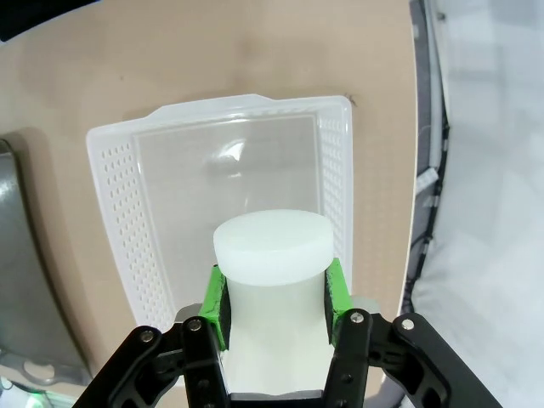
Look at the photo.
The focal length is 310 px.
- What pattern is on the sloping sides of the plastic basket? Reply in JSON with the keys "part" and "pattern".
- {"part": "sloping sides", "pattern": "rows of small holes or dimples"}
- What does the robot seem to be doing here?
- It seems to be moving a white cylindrical container into or out of a shallow plastic basket.
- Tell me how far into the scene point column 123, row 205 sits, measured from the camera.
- 269 mm
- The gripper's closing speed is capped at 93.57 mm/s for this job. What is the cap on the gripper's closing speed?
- The gripper's closing speed is capped at 93.57 mm/s.
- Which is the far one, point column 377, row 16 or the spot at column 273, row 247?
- Point column 377, row 16
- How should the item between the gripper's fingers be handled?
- Keep a steady, gentle grip on its sides so it doesn't slip or get squashed.
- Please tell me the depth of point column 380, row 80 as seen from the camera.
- 288 mm
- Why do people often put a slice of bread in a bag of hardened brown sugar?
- The sugar takes up moisture from the bread and becomes soft again.
